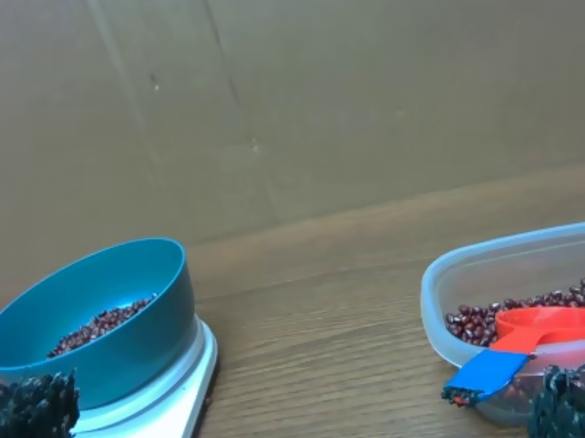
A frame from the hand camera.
Query: Camera distance of pixel column 527, row 215 (cm)?
Result: Its depth is about 48.4 centimeters.
Query: In terms of distance from the camera, does pixel column 568, row 419 exceed pixel column 22, row 212? Return a boolean.
Result: False
Query: What distance separates pixel column 504, row 292 from the camera (cm)?
Result: 33.3 centimeters.
Query: ok so pixel column 434, row 296 and pixel column 169, row 370, which one is further away from the camera in this shot
Result: Probably pixel column 169, row 370.
Query: What depth does the camera see pixel column 471, row 389 at (cm)?
Result: Estimated at 19.3 centimeters.
